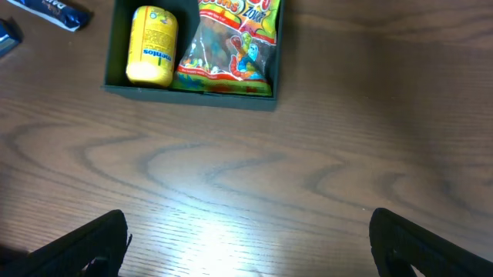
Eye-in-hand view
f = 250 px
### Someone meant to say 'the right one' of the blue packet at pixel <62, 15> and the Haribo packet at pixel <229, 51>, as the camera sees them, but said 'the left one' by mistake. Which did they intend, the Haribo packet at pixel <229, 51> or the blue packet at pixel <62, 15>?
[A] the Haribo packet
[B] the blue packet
A

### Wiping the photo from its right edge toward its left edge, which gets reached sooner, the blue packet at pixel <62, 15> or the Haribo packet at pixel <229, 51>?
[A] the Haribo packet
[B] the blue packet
A

